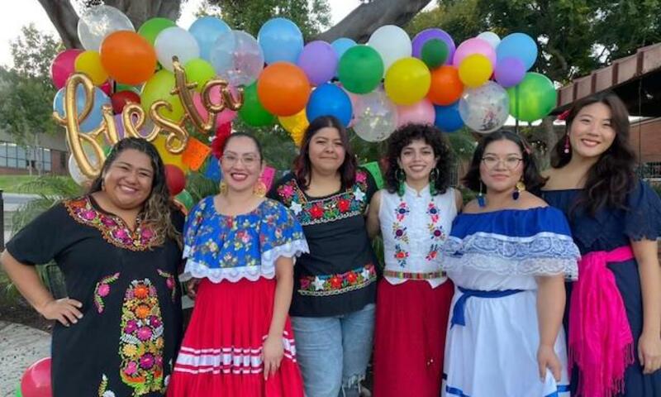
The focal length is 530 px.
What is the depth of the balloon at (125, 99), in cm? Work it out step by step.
Edge pixels: (112, 108), (138, 95)
Actual size ≈ 19.9 cm
Size in the image = √((138 − 112)² + (108 − 95)²) = 29 px
Distance = focal length × actual size / size in the image = 530 × 19.9 / 29 = 363.7 cm
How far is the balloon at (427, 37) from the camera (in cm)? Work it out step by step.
Edge pixels: (411, 45), (455, 45)
Actual size ≈ 30.1 cm
Size in the image = 455 − 411 = 44 px
Distance = focal length × actual size / size in the image = 530 × 30.1 / 44 = 362.6 cm
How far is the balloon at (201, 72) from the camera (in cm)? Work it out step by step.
Edge pixels: (189, 60), (207, 82)
Actual size ≈ 17.3 cm
Size in the image = √((207 − 189)² + (82 − 60)²) = 28 px
Distance = focal length × actual size / size in the image = 530 × 17.3 / 28 = 327.5 cm
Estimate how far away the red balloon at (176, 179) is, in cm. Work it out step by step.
Edge pixels: (171, 164), (174, 196)
Actual size ≈ 18.8 cm
Size in the image = √((174 − 171)² + (196 − 164)²) = 32 px
Distance = focal length × actual size / size in the image = 530 × 18.8 / 32 = 311.4 cm
